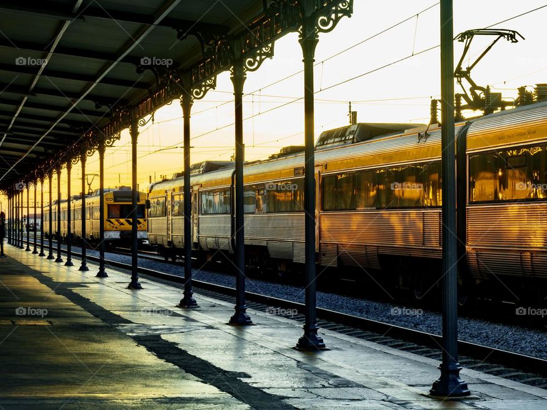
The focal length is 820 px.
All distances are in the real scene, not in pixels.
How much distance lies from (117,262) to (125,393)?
23.9 meters

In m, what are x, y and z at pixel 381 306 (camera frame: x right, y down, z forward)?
(2.04, 1.93, 15.59)

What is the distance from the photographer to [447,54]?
23.9 ft

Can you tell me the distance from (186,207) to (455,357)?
8.58m

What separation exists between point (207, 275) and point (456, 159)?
1221 centimetres

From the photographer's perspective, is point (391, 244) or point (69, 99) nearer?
point (391, 244)

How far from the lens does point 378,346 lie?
1054 cm

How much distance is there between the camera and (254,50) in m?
11.9

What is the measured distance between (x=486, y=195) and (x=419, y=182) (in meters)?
2.03

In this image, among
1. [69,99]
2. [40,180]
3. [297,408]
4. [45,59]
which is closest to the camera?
[297,408]

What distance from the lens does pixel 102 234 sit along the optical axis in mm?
23101

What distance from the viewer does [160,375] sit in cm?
761

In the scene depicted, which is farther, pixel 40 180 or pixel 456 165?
pixel 40 180

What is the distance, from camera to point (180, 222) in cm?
3086

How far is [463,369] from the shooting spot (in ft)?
29.4

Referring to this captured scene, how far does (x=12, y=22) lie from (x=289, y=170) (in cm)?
933

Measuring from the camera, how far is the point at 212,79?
14214 mm

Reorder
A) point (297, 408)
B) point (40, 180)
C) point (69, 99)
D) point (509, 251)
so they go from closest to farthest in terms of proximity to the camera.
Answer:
1. point (297, 408)
2. point (509, 251)
3. point (69, 99)
4. point (40, 180)

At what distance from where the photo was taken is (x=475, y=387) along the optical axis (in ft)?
25.7

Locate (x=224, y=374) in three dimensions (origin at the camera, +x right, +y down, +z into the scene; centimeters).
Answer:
(-47, 161, 780)

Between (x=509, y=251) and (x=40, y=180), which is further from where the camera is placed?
(x=40, y=180)

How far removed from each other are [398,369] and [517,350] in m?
2.68

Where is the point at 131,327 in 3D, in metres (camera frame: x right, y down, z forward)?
(-1.94, 1.68, 11.19)
